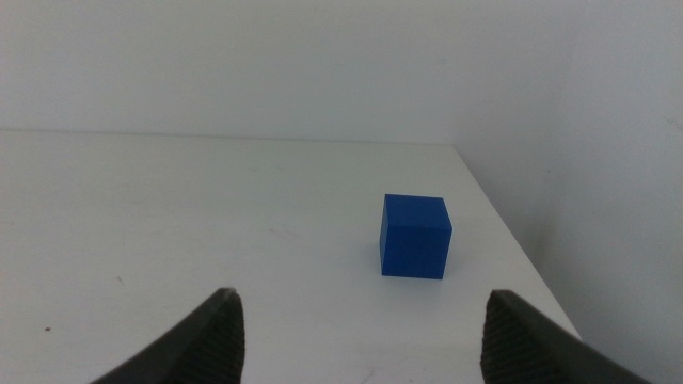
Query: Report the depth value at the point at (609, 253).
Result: It's about 20.7 inches away.
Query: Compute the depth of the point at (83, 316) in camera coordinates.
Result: Roughly 13.1 inches from the viewpoint.
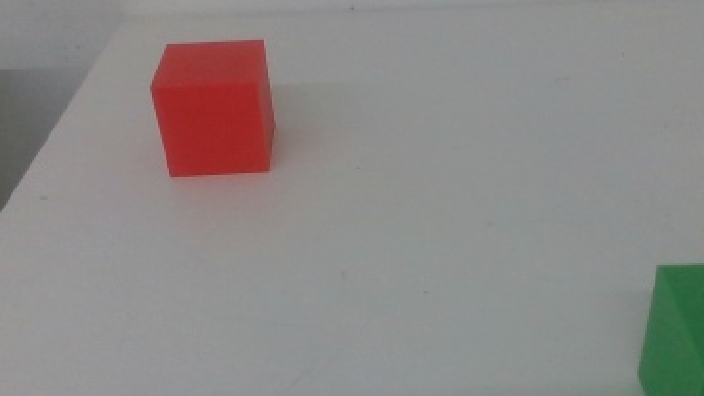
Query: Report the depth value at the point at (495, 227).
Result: It's about 15.3 inches away.
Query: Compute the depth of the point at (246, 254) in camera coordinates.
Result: Roughly 15.2 inches from the viewpoint.
